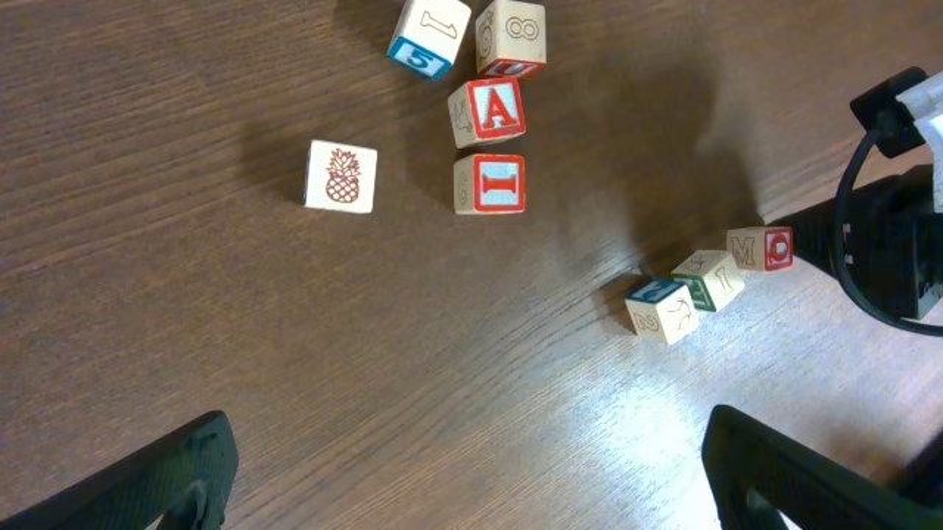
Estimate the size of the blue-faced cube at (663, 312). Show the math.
Actual size ≈ 4.1 cm
Opposite edges: (652, 282), (674, 341)
Size in pixels = √((674 − 652)² + (341 − 282)²) = 63 px
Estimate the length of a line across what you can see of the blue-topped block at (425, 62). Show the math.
Actual size ≈ 2.9 cm
Opposite edges: (394, 46), (445, 73)
Size in pixels = √((445 − 394)² + (73 − 46)²) = 58 px
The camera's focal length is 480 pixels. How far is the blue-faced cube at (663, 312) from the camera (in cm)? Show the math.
Distance = focal length × actual size / size in pixels = 480 × 4.1 / 63 = 31.2 cm
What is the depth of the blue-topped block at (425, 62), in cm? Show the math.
Distance = focal length × actual size / size in pixels = 480 × 2.9 / 58 = 24.0 cm
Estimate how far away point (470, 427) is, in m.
0.288
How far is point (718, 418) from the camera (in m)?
0.091
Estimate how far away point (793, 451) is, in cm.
7.3
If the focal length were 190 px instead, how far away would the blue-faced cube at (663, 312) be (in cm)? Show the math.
Distance = focal length × actual size / size in pixels = 190 × 4.1 / 63 = 12.4 cm
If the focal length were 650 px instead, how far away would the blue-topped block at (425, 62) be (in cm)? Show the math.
Distance = focal length × actual size / size in pixels = 650 × 2.9 / 58 = 32.5 cm
